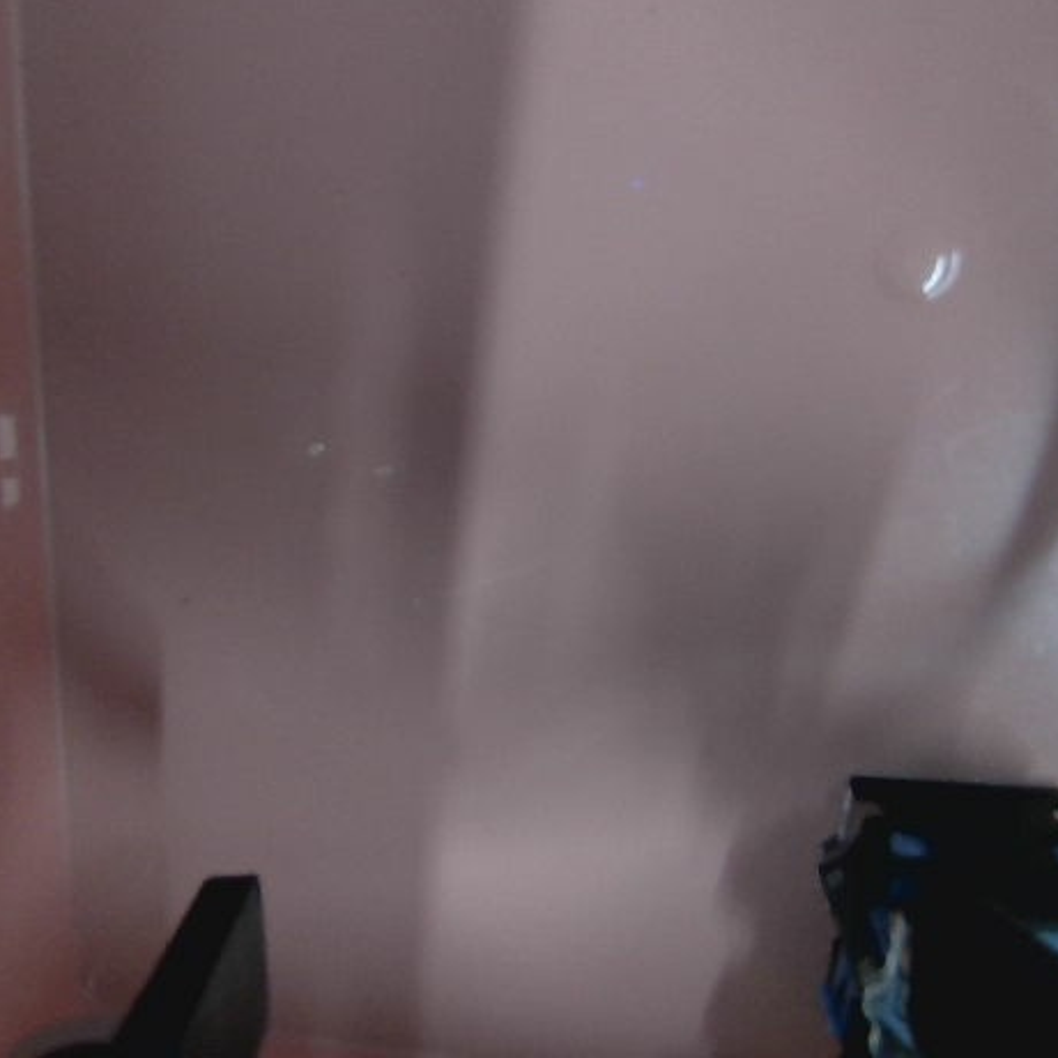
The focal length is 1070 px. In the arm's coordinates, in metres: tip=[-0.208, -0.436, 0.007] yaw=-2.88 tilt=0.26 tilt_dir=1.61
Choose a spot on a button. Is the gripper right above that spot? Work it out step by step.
Button: pixel (994, 911)
Where the gripper would land: (580, 853)
Gap right in the image ≈ 0.049 m
Gap up in the image ≈ 0.019 m (as if seen from straight overhead; perspective puts the point's pixel below the landing spot)
Image right, in the arm's axes = (cos(yaw), sin(yaw)) = (cos(-2.88), sin(-2.88)) = (-0.966, -0.259)
Image up, in the arm's axes = (-sin(yaw), cos(yaw)) = (0.259, -0.966)
Move = gap right × image right + gap up × image up = 0.049 × (-0.966, -0.259) + 0.019 × (0.259, -0.966) = (-0.042, -0.031) m
Target = tip + move = (-0.208, -0.436) + (-0.042, -0.031) = (-0.250, -0.467) m
Length of the move = √((-0.042)² + (-0.031)²) = 0.052 m
Lined up (within 0.02 m)? 0.052 ≥ 0.02, so no
